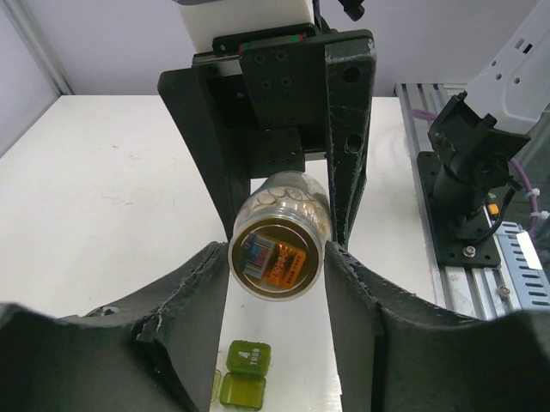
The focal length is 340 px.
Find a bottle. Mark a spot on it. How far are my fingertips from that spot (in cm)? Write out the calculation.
Where the fingertips would meet: at (275, 250), depth ~ 14.9 cm
Bottle: at (281, 229), depth ~ 13.6 cm
Ahead = object depth - fingertip depth = 13.6 - 14.9 = -1.3 cm
Right of the fingertips ~ 0.2 cm
Down from the fingertips ~ -1.0 cm
Straight-line distance = sqrt(ahead**2 + right**2 + down**2) = sqrt((-1.3)**2 + 0.2**2 + (-1.0)**2) = 1.7 cm
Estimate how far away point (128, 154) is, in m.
0.573
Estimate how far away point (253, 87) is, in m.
0.168
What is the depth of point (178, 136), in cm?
59.4
